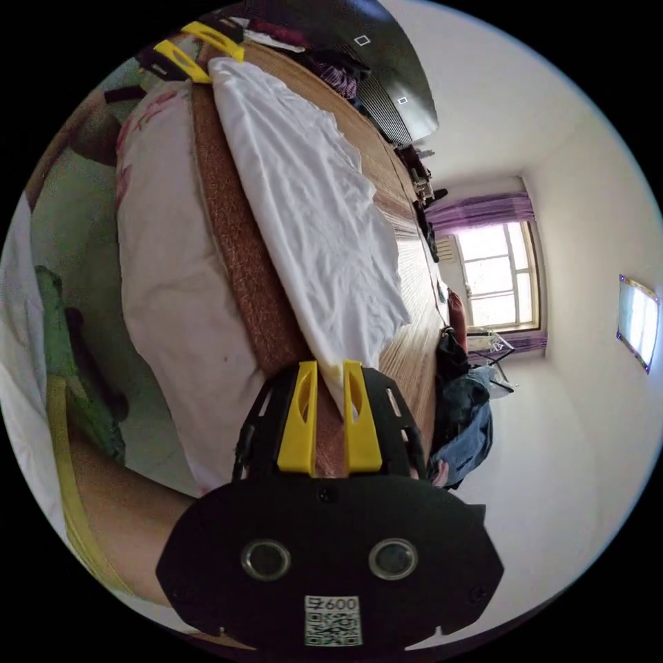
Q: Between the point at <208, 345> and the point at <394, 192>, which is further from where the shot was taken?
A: the point at <394, 192>
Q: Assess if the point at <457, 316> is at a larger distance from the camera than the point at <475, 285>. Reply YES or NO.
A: NO
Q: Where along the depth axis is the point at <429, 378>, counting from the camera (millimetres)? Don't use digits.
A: eight hundred thirty-five millimetres
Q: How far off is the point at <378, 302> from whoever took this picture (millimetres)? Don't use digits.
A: four hundred forty millimetres
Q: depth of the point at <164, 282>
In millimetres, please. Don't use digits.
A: one hundred fifty-nine millimetres
